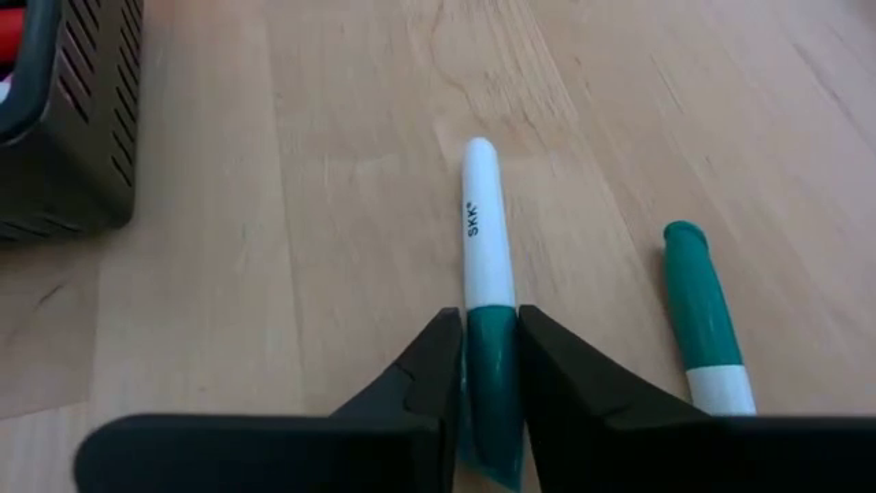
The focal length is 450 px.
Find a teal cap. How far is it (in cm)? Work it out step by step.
Location: (698, 307)
Opposite edges: (673, 222), (713, 365)
Apparent size = sqrt((713 - 673)**2 + (365 - 222)**2) = 148 px
True size ~ 3.7 cm
Distance = focal length * true size / apparent size = 450 * 3.7 / 148 = 11.2 cm
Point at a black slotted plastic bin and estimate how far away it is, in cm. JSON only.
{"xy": [92, 107], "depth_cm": 9.4}
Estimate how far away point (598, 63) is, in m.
0.146
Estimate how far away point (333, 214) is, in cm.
11.9
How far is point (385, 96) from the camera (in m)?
0.135
